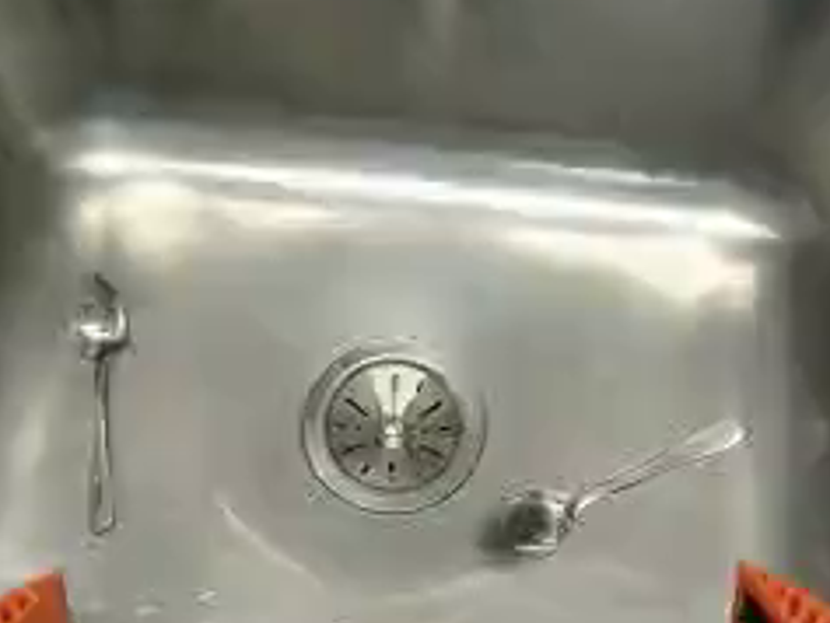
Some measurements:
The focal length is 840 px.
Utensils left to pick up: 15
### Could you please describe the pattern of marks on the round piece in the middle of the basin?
Short dark slots radiating from the centre

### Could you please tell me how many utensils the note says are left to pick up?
15 utensils

### Find the distance between the drain located at (x=397, y=428) and the camera. [inches]
approx. 20.1 inches

### Give your best guess for how wide the drain located at (x=397, y=428) is. [inches]
approx. 4.2 inches

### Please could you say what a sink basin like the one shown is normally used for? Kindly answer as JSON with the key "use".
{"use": "washing dishes and other items with water"}

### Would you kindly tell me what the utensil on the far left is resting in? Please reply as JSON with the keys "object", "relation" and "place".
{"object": "utensil on the far left", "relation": "in", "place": "metal sink"}

